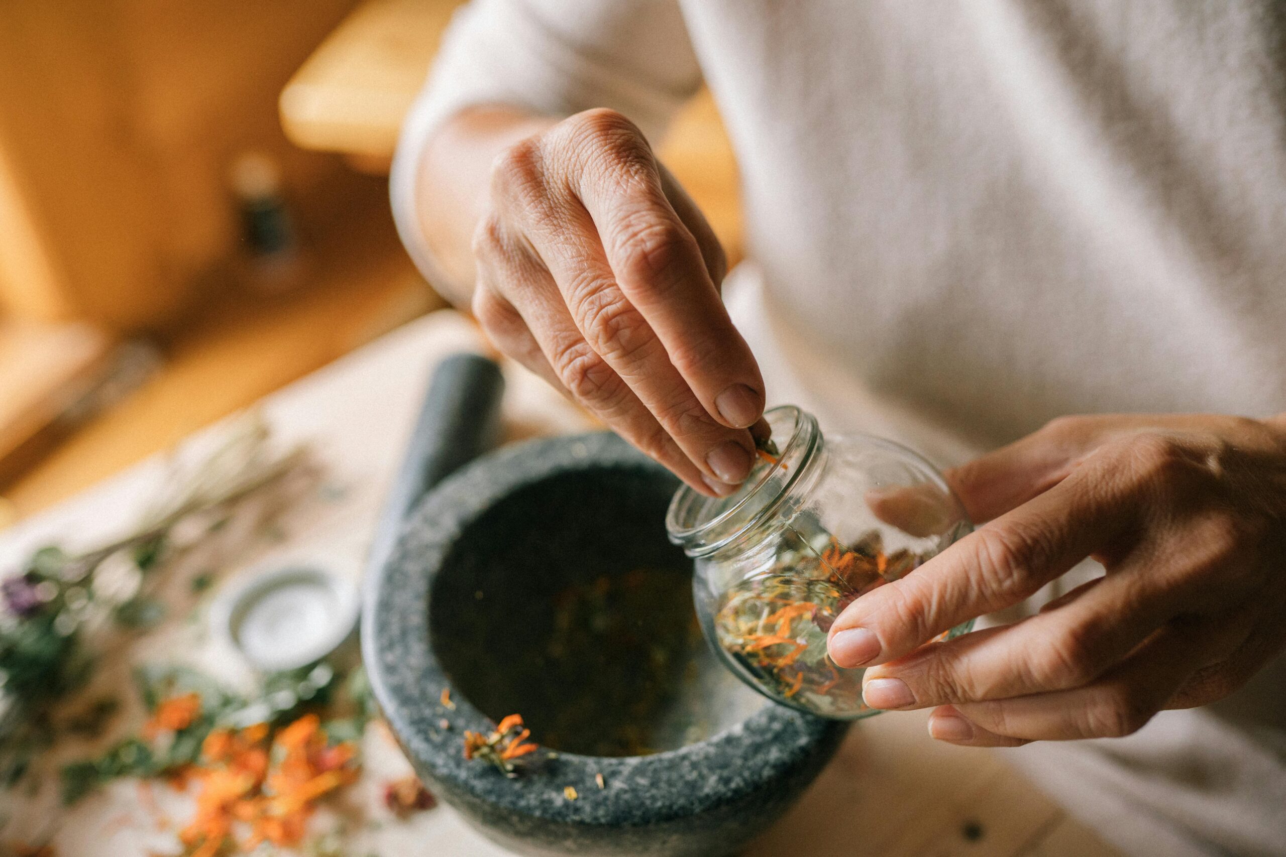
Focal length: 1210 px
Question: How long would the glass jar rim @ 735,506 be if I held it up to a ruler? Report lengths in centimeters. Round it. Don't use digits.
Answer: Five centimetres.

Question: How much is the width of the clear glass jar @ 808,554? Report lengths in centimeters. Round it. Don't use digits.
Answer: Eight centimetres.

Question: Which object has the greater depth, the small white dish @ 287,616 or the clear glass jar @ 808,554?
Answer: The small white dish.

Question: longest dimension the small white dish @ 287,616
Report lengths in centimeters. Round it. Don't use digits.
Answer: Six centimetres.

